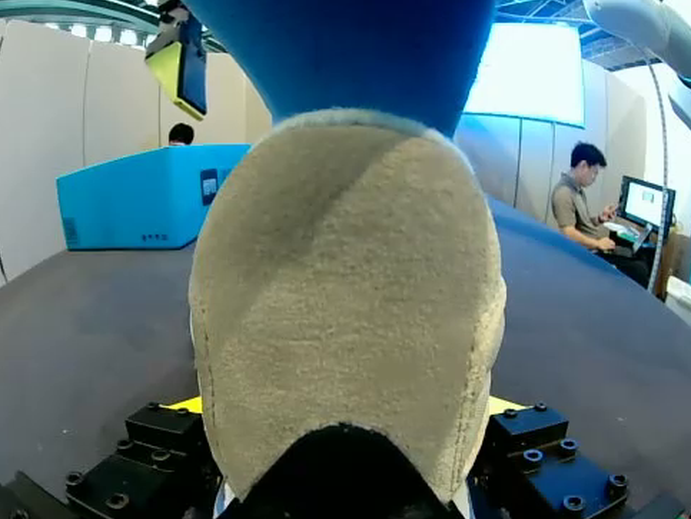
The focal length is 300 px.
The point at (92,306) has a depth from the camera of 21.7 cm.
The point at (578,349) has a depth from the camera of 16.7 cm.
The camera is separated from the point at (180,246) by 37.5 cm.
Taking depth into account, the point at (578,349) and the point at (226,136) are 286.0 cm apart.
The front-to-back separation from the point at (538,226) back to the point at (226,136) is 191.3 cm.
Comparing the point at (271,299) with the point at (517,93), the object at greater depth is the point at (517,93).
